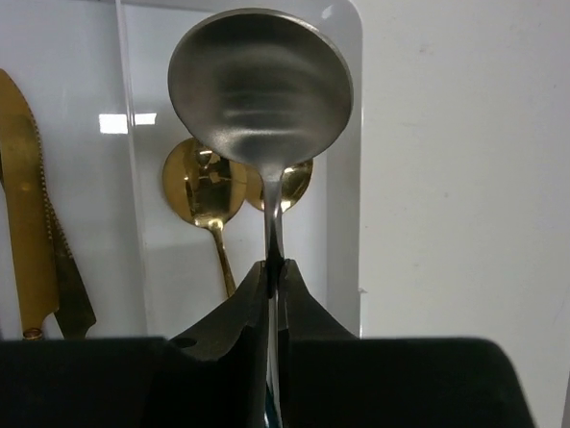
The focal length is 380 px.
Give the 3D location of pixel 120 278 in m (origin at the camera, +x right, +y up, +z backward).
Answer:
(-0.080, -0.031, -0.185)

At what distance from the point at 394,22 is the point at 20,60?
0.19 meters

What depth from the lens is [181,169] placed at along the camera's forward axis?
18.0cm

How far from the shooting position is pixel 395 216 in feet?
0.79

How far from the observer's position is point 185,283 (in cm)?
19.6

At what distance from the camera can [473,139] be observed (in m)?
0.25

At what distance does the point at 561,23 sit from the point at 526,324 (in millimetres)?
229

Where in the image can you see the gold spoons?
[204,184]

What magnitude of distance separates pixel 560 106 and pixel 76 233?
1.089 ft

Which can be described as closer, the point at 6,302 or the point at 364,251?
the point at 6,302

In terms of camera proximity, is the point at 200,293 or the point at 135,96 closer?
the point at 135,96

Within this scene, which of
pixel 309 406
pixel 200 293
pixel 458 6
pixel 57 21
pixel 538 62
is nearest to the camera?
pixel 309 406

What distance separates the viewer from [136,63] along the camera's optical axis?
0.568 feet

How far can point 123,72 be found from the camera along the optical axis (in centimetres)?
16.8

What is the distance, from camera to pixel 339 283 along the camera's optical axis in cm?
21.2

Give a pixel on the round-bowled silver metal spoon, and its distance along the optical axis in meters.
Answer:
(260, 83), 0.119 meters

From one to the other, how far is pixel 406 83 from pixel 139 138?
0.16 meters

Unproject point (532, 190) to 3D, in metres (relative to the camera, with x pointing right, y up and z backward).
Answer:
(0.188, 0.017, -0.282)

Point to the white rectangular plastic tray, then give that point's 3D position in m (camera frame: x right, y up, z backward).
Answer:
(341, 178), at (0.030, 0.019, -0.204)

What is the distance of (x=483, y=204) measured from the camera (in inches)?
10.48
